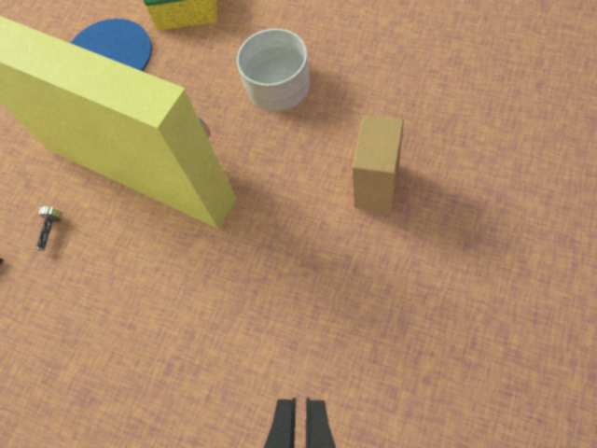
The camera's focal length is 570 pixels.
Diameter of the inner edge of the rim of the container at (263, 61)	6.1 cm
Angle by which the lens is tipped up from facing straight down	24°
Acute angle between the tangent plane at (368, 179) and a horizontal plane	90°
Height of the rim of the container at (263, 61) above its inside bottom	3.9 cm
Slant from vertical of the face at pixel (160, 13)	0°
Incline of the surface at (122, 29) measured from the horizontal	0°
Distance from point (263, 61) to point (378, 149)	19.1 cm
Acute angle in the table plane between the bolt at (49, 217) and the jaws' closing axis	85°
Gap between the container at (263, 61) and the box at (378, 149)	8.6 cm
